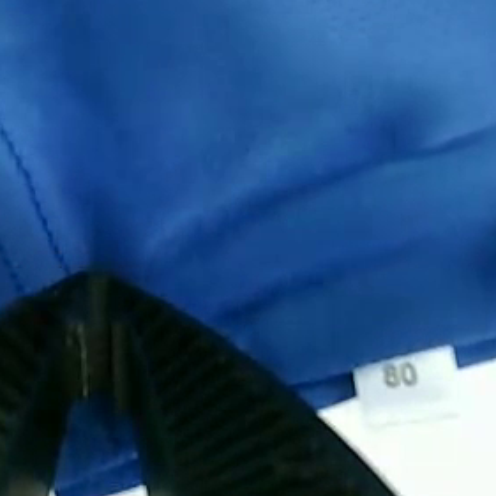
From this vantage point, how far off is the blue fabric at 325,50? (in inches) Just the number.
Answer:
4.6
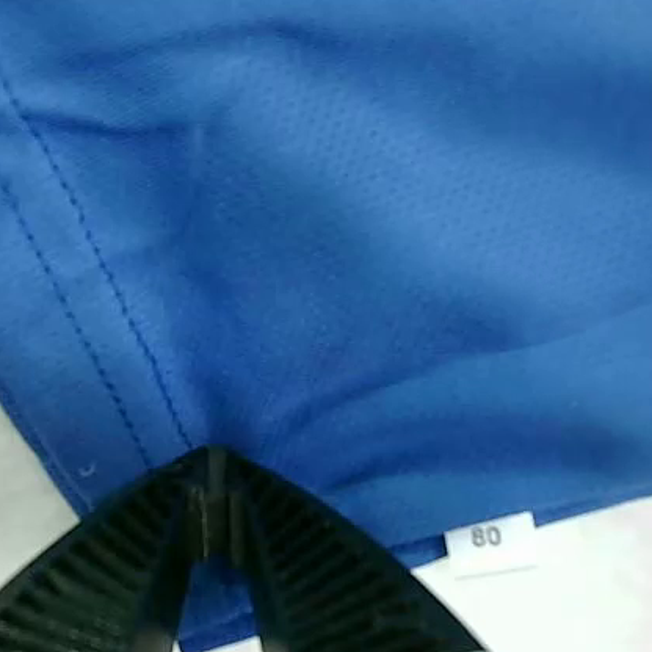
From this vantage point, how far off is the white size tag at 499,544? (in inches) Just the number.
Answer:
5.2
